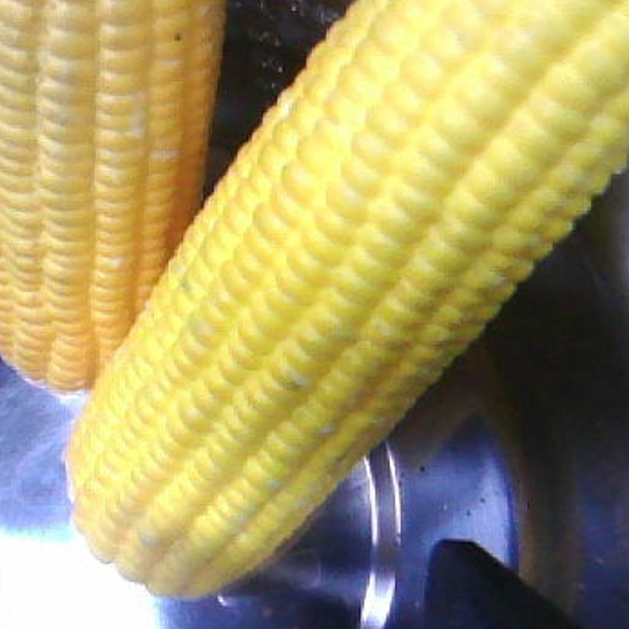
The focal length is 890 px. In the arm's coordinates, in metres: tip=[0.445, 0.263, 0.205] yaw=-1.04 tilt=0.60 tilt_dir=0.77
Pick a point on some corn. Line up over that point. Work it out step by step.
Corn: pixel (441, 140)
Going straight down, the gripper lands at: (274, 594)
Gap right in the image ≈ 0.031 m
Gap up in the image ≈ 0.064 m
Image right, in the arm's axes = (cos(yaw), sin(yaw)) = (cos(-1.04), sin(-1.04)) = (0.506, -0.862)
Image up, in the arm's axes = (-sin(yaw), cos(yaw)) = (0.862, 0.506)
Move = gap right * image right + gap up * image up = 0.031 * (0.506, -0.862) + 0.064 * (0.862, 0.506) = (0.071, 0.006) m
Goal = tip + move = (0.445, 0.263) + (0.071, 0.006) = (0.516, 0.269) m
Length of the move = sqrt(0.071^2 + 0.006^2) = 0.071 m
Lined up to begin with (within 0.02 m)? 0.071 >= 0.02, so no
